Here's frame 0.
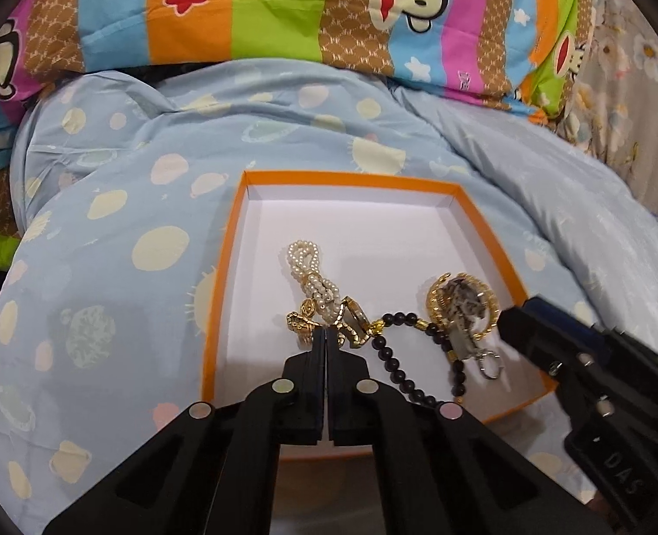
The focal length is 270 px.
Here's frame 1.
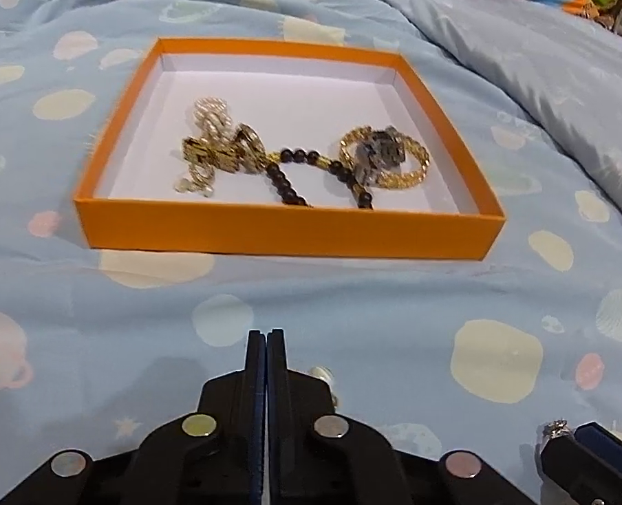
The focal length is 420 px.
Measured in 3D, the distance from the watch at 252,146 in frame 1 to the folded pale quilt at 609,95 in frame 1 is 426 mm.
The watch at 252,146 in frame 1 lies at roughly 232 mm from the camera.
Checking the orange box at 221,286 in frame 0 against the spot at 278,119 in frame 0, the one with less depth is the orange box at 221,286 in frame 0.
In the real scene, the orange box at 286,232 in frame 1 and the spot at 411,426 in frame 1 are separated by 98 mm, point to point.
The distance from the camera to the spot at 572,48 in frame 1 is 481 mm.
